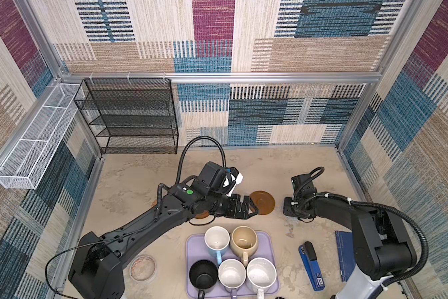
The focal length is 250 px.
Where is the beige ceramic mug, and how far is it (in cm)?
(244, 242), 91.4 cm
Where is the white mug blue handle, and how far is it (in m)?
(216, 238), 0.888 m
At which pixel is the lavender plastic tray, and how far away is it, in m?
(197, 249), 0.903 m
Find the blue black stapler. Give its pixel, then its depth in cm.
(310, 260), 83.9 cm
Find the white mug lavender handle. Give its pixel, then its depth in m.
(232, 273), 0.837 m
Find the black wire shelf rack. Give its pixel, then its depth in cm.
(137, 118), 113.3 cm
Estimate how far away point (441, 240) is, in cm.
73.4
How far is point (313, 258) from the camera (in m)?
0.846
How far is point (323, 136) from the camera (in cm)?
123.5
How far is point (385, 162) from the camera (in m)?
0.962
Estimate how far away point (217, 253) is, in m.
0.806
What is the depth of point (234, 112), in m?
1.118
